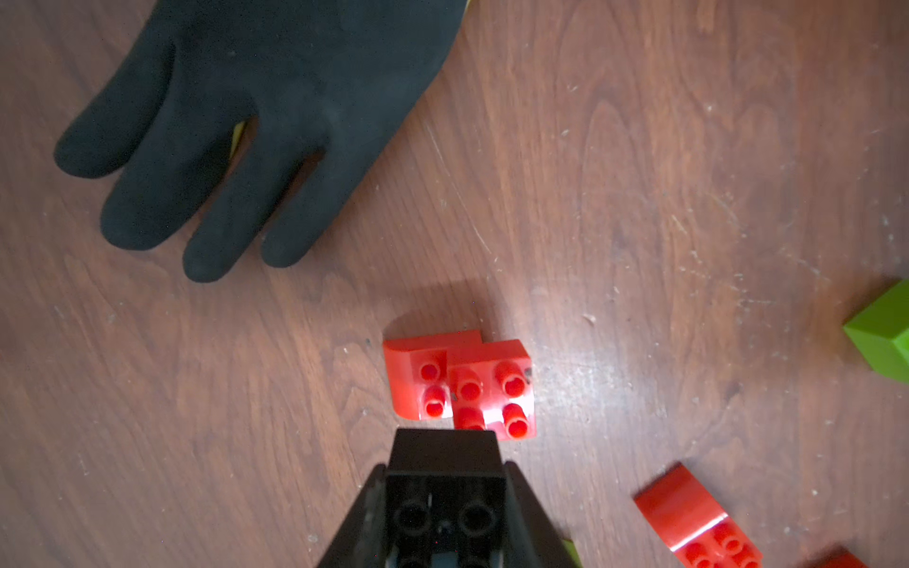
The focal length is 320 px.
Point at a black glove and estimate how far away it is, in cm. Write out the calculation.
Location: (259, 109)
Edges: (147, 21), (364, 175)
Size in the image = √((364 - 147)² + (175 - 21)²) = 266 px
Physical size ≈ 9.7 cm
Distance from the camera = focal length × physical size / size in the image = 320 × 9.7 / 266 = 11.7 cm
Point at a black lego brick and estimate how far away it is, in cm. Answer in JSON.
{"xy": [445, 496], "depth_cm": 8.0}
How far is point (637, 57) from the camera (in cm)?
13.3
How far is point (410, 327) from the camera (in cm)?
15.8
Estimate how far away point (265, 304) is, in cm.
15.7
